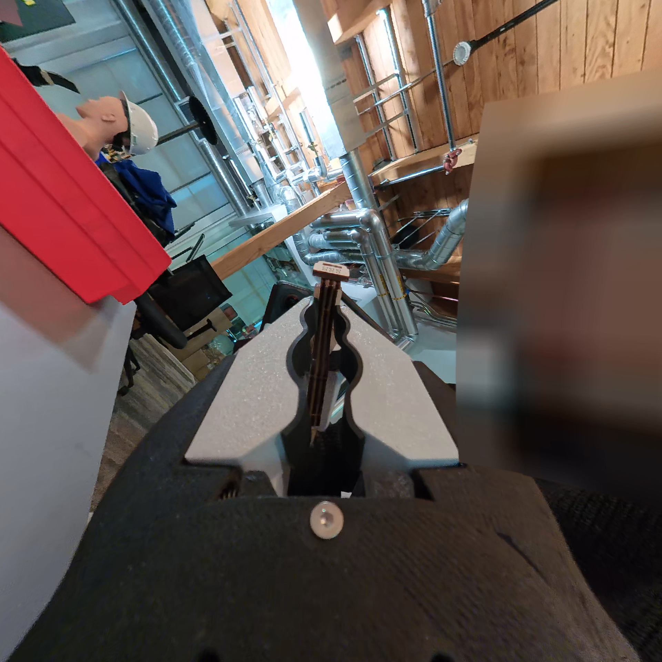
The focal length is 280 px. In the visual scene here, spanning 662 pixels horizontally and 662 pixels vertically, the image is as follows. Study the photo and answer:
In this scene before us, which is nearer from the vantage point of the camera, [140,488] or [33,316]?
[140,488]

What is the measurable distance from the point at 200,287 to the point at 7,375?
2503 mm

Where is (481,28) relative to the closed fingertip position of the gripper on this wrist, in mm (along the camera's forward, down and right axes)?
(1809, -2125, 1063)

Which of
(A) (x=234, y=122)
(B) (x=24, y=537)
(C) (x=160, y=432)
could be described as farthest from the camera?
(A) (x=234, y=122)

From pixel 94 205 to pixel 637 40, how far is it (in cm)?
270.4

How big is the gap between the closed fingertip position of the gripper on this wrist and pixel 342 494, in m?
0.336

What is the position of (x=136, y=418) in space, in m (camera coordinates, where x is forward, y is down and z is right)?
(1.907, 0.602, -1.334)

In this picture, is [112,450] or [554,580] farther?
[112,450]

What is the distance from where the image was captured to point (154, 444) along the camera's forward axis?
0.067 meters

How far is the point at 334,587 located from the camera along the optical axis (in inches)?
1.67

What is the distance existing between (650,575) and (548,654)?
218mm

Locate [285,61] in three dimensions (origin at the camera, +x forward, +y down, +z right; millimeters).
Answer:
(3468, -3360, -566)

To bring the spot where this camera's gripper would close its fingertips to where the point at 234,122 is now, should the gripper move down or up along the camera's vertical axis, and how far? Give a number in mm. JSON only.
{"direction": "up", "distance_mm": 3143}

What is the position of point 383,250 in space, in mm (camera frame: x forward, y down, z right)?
(2793, -810, 529)

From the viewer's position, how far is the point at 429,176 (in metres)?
2.984

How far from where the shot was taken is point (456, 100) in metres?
2.355

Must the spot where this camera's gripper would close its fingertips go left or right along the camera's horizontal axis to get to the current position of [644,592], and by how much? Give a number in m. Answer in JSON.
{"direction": "right", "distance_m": 0.173}

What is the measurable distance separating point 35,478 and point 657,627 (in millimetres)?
311

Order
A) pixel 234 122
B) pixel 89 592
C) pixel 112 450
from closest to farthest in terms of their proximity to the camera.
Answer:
pixel 89 592 < pixel 112 450 < pixel 234 122

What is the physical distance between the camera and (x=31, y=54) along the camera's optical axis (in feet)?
13.892

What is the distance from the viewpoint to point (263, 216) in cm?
457.6

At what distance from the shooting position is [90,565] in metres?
0.048

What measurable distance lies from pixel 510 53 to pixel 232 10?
3736 mm

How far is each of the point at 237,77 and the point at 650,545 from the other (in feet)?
17.692

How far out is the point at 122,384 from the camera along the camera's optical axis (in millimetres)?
2063

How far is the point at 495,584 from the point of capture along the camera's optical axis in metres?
0.043

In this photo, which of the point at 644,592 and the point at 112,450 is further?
the point at 112,450
